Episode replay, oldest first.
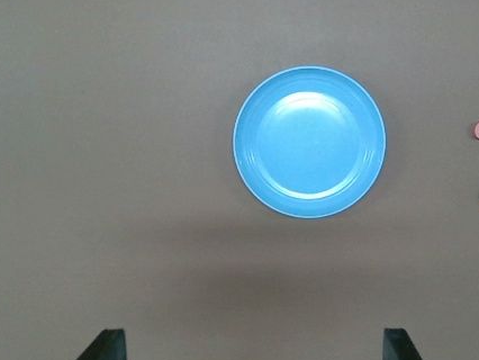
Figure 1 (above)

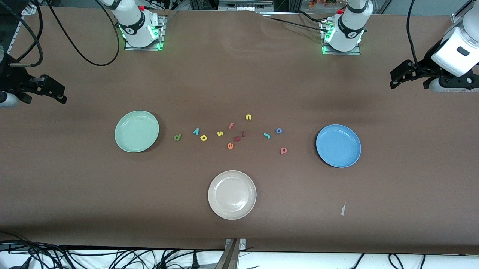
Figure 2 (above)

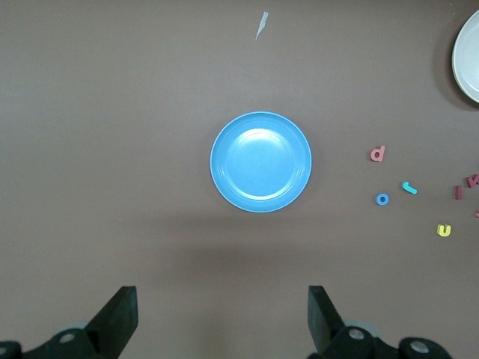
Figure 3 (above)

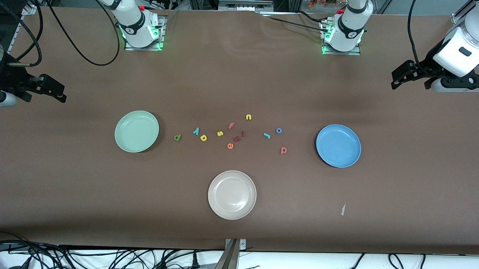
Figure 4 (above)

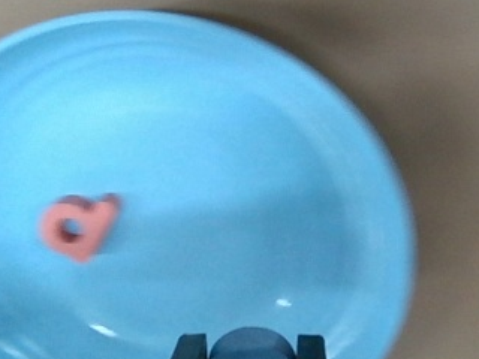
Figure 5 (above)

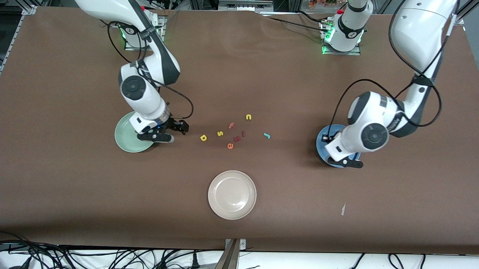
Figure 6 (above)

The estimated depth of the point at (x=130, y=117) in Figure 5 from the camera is 223mm.
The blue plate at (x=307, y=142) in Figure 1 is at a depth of 576mm.
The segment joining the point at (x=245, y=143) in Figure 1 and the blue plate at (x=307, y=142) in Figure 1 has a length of 82mm.
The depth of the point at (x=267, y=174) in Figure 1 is 585mm.
